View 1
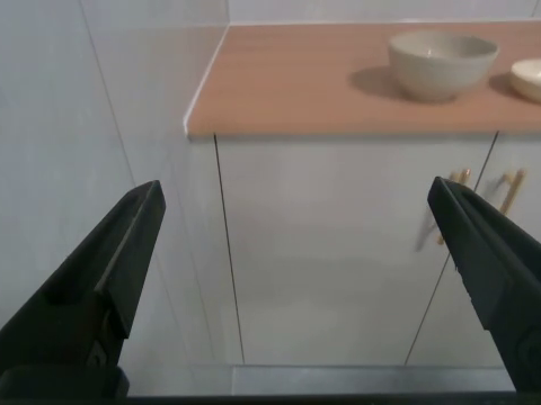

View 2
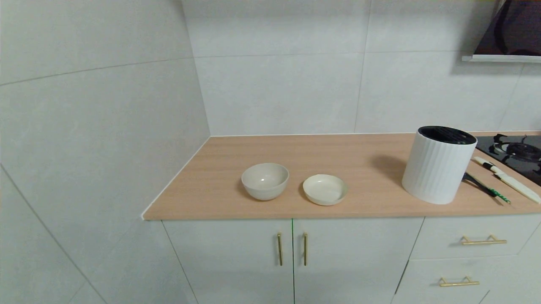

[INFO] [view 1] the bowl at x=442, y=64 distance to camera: 0.45 m
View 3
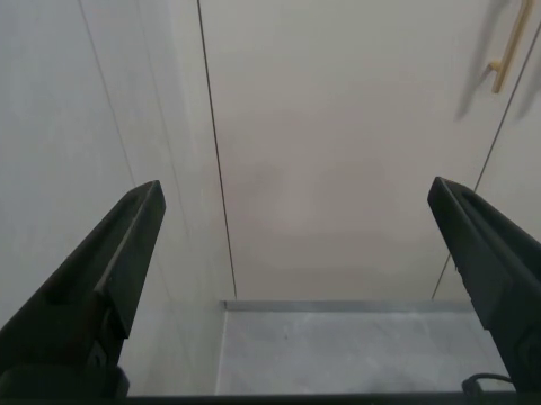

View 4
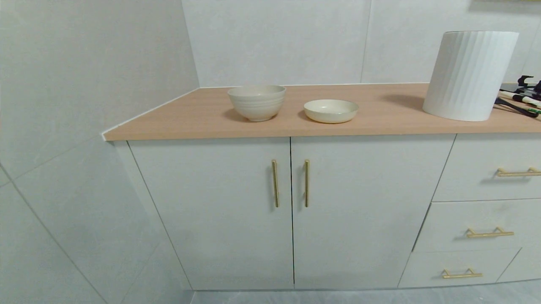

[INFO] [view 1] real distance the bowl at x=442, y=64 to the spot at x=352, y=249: 0.32 m
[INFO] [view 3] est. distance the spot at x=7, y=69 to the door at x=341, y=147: 0.42 m
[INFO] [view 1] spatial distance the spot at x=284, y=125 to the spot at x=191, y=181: 0.14 m
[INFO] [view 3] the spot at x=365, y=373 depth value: 0.74 m
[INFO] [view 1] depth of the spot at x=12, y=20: 0.16 m
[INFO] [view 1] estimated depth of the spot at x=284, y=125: 0.45 m
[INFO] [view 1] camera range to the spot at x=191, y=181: 0.47 m
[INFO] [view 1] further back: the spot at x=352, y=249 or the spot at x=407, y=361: the spot at x=407, y=361
